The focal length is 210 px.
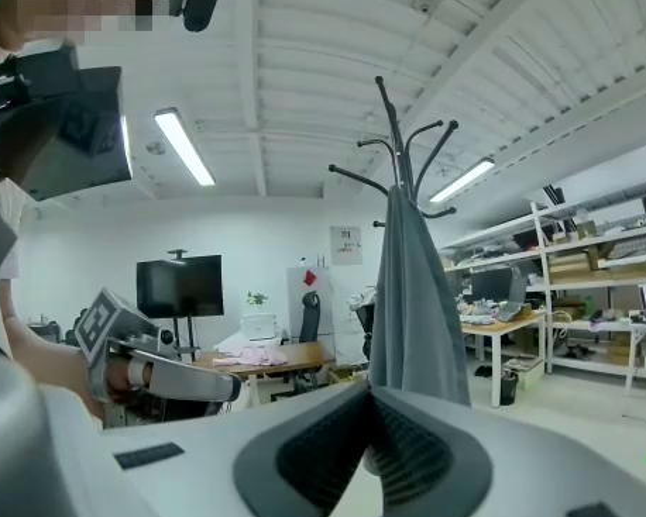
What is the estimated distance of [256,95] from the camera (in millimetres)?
1542

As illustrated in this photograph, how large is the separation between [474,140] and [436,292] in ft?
9.07

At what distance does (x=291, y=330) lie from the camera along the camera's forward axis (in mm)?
2429

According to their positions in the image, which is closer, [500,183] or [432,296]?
[432,296]

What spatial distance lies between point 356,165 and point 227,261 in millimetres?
2259

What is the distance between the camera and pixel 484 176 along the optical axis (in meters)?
2.69

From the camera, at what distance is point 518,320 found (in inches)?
55.35

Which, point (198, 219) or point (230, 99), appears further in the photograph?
point (198, 219)

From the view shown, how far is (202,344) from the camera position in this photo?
2.75 metres

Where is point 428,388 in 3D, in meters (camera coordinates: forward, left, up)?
(0.279, -0.163, -0.211)

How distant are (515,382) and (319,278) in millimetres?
2299

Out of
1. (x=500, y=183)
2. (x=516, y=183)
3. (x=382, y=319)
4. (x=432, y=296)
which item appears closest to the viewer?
(x=432, y=296)

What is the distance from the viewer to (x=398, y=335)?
13.84 inches

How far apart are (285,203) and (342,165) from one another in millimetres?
1046

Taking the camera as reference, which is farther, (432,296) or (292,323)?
(292,323)

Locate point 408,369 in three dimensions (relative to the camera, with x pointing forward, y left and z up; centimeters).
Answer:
(30.0, -13.4, -18.3)

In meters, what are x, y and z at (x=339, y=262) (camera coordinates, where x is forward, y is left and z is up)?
(3.129, -0.235, -0.061)

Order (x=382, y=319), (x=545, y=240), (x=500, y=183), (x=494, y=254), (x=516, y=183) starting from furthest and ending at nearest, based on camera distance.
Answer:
(x=494, y=254) → (x=500, y=183) → (x=516, y=183) → (x=545, y=240) → (x=382, y=319)

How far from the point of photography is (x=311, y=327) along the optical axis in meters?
2.14

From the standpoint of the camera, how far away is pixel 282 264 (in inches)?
123.59

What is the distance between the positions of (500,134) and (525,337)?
2.53 m

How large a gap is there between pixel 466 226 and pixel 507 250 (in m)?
0.98

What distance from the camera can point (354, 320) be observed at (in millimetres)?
2975
